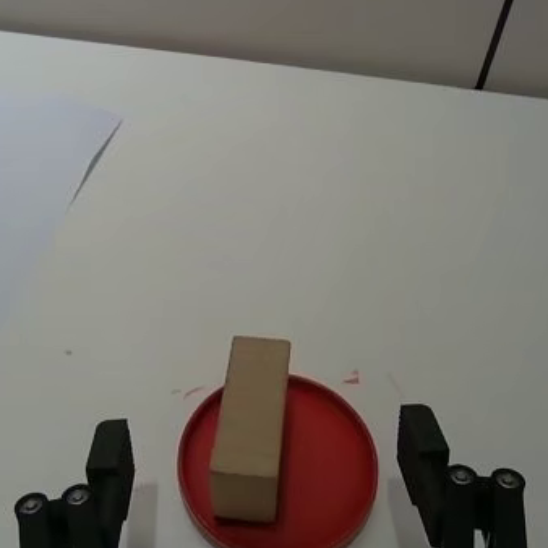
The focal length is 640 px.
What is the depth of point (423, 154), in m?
0.33
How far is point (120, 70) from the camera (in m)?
0.37
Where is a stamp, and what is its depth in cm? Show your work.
Pixel: (250, 425)
Endpoints: (240, 521), (257, 337)
Span in the image = √((257 − 240)² + (521 − 337)²) = 185 px
True span ≈ 5.6 cm
Distance from the camera = focal length × true span / span in the image = 640 × 5.6 / 185 = 19.4 cm
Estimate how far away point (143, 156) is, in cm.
31.8
